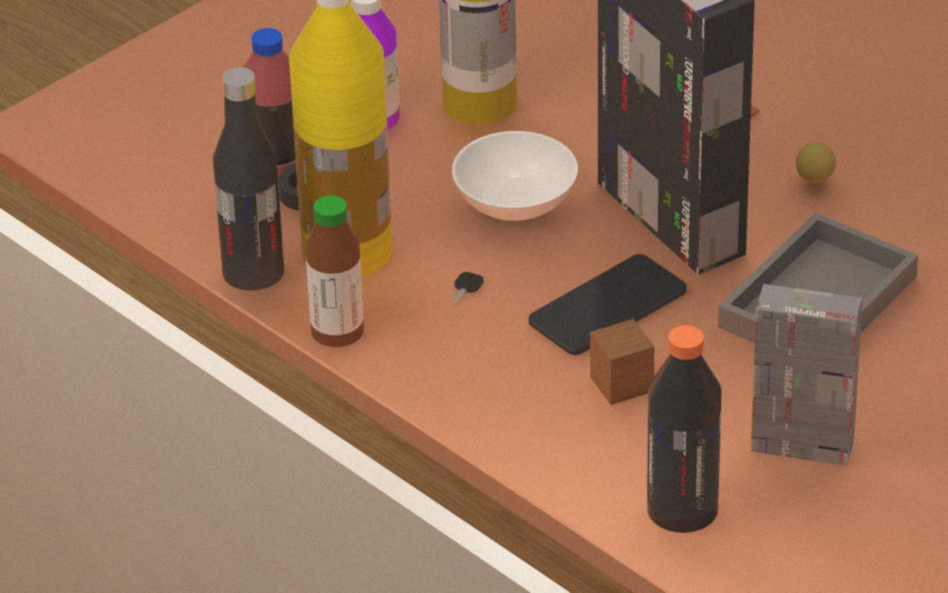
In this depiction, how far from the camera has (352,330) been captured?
11.106 ft

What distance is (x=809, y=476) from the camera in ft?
10.623

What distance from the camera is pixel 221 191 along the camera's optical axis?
339.4cm

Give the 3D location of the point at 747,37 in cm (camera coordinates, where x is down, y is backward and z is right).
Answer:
(-23.8, -331.6, 25.2)

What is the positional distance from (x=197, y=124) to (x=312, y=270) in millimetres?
382

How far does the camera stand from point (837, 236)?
136.93 inches

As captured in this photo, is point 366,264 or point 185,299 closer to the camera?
point 366,264

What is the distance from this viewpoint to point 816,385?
3.196m

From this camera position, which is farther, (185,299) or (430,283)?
(185,299)

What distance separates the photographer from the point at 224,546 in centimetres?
300.8

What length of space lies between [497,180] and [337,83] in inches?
12.01

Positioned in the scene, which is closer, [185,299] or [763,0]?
[763,0]

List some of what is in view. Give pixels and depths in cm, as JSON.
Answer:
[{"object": "bottle", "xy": [683, 437], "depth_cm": 311.4}, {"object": "box", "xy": [806, 373], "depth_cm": 319.1}]

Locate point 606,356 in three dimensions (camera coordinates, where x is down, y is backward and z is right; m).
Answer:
(0.054, -3.291, 0.121)

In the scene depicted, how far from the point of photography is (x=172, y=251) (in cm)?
350.8

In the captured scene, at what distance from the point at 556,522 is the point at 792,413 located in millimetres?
233

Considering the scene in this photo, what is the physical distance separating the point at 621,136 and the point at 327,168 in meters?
0.302

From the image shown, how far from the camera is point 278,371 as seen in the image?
460.5 centimetres
